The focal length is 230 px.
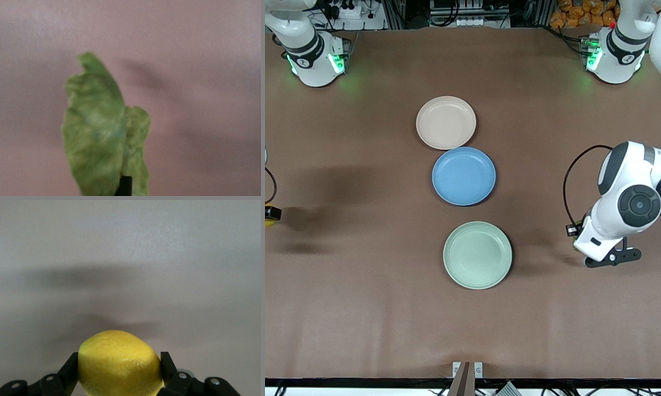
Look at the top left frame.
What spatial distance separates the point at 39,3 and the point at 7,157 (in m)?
0.192

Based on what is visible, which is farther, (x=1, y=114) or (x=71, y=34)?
(x=1, y=114)

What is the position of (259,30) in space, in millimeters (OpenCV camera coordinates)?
(131, -69, 239)

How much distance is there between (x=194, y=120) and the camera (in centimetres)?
26.6

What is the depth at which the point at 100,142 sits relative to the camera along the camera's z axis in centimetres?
14.5

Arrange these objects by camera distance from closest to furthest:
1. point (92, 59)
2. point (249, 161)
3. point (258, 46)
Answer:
point (92, 59) < point (258, 46) < point (249, 161)

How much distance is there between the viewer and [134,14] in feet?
0.810

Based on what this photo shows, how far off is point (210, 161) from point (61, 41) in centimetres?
22.0

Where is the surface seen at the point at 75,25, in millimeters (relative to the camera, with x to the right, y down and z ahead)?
(-59, -78, 254)

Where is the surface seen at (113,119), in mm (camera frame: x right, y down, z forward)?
(-11, 14, 153)

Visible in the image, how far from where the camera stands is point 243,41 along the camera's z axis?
9.57 inches

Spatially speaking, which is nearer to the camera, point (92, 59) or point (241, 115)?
point (92, 59)

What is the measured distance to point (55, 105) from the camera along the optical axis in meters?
0.276

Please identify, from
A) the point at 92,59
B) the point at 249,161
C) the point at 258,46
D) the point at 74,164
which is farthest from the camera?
the point at 249,161

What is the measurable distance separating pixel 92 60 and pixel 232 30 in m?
0.159

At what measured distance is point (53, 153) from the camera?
0.289m

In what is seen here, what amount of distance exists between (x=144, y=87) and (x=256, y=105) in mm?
125

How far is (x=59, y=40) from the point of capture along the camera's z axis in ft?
0.850

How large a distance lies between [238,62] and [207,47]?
37mm

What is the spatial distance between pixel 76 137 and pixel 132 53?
13.9cm

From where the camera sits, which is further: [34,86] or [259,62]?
[34,86]

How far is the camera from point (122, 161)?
0.159 meters

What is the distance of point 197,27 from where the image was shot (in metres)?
0.244
